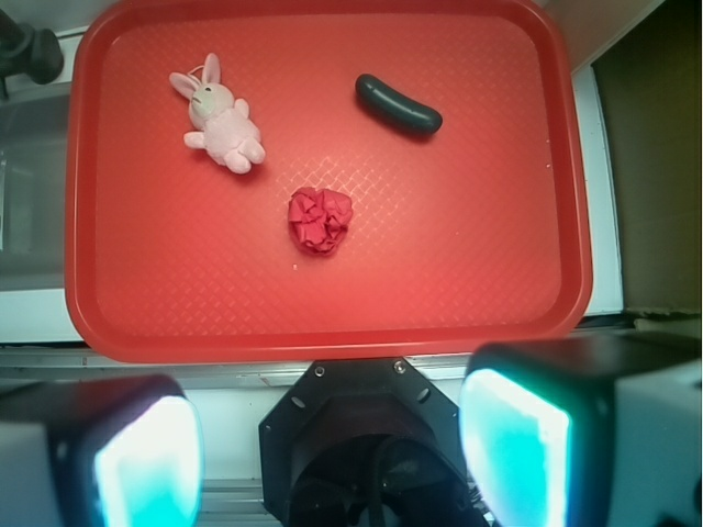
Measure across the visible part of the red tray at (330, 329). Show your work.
Physical size: about 40.5 cm
Edges: (68, 181), (583, 181)
Apparent size = 583 - 68 = 515 px
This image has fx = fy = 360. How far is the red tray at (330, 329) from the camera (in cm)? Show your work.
Depth = focal length * physical size / apparent size = 360 * 40.5 / 515 = 28.3 cm
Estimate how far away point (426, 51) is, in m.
0.29
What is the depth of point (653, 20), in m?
0.22
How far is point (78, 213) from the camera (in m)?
0.27
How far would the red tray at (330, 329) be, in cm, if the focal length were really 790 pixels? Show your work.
Depth = focal length * physical size / apparent size = 790 * 40.5 / 515 = 62.1 cm
